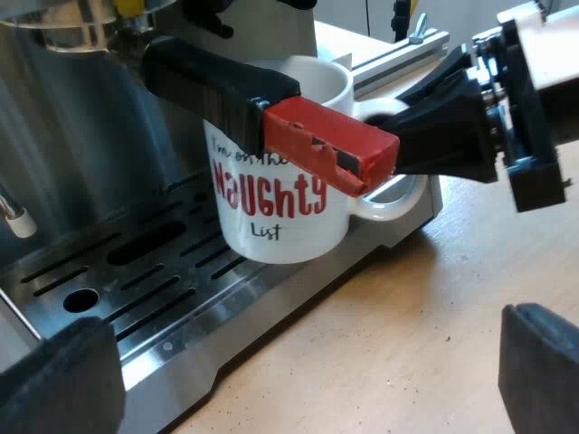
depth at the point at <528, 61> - 24.4 centimeters.
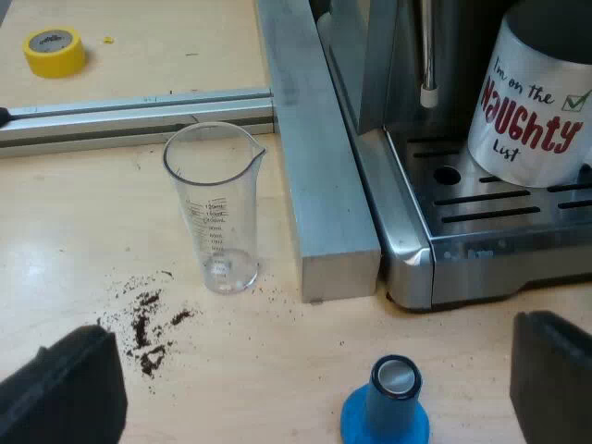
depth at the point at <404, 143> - 40.9 centimeters.
